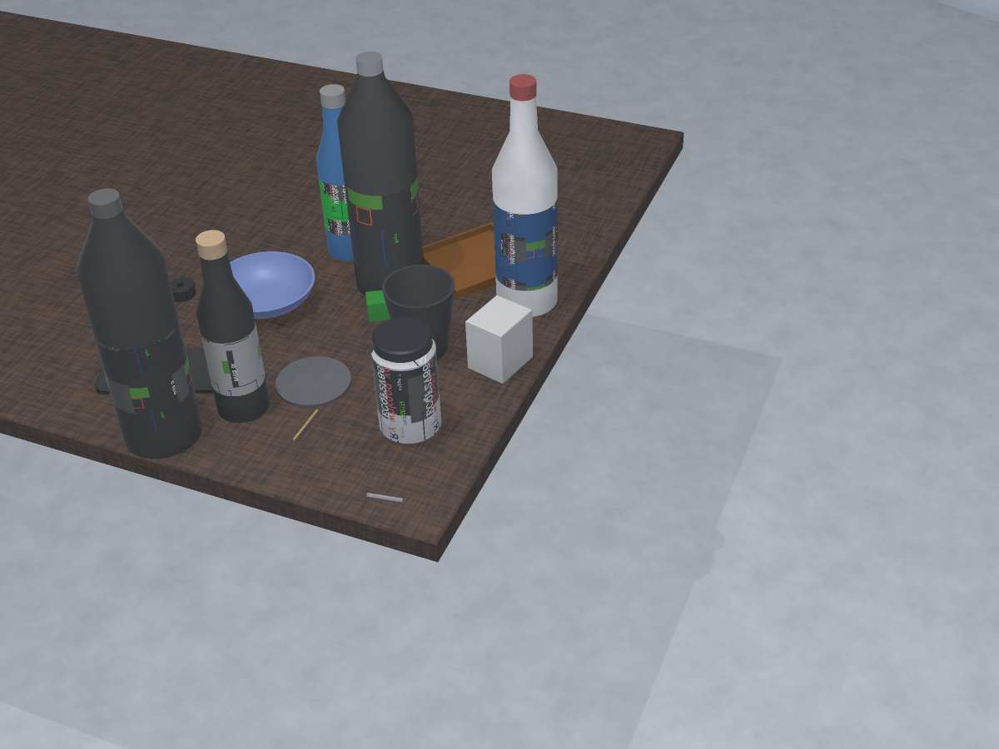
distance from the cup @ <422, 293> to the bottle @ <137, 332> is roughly 1.2 ft
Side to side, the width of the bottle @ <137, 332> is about 0.3 ft.
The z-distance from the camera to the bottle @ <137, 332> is 4.6 ft.
